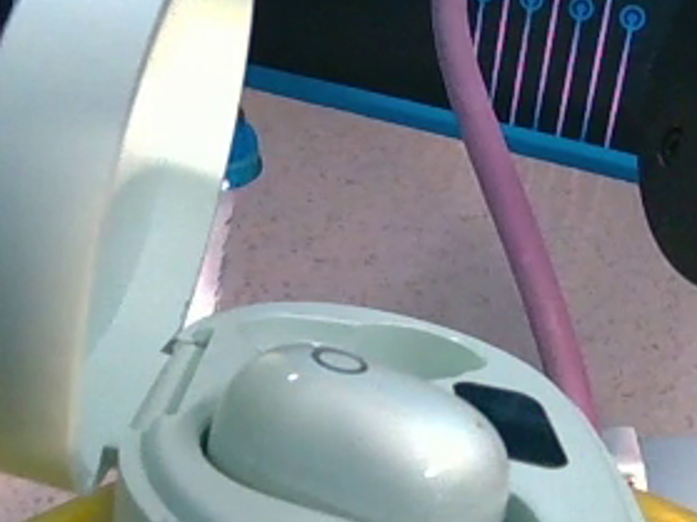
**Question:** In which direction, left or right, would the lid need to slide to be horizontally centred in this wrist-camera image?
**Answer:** Right.

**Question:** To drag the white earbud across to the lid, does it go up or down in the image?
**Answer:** Up.

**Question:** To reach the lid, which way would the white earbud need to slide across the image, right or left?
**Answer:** Left.

